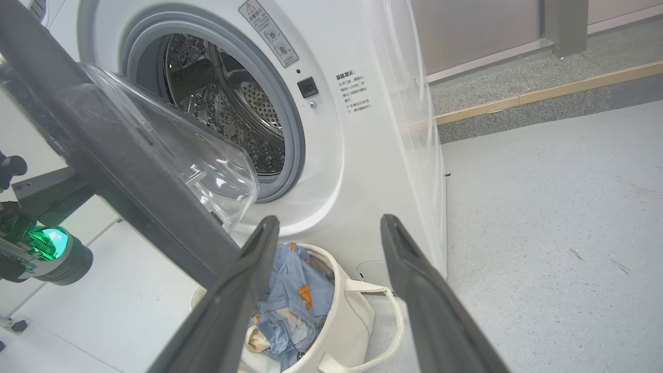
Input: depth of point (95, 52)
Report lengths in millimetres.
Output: 403 mm.
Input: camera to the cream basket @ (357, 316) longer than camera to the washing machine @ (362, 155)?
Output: Yep.
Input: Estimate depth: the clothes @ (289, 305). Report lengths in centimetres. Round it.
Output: 41 cm.
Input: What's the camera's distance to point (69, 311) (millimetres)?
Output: 1207 mm.
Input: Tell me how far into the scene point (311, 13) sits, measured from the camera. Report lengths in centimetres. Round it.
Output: 26 cm.
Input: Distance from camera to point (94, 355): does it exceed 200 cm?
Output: Nope.
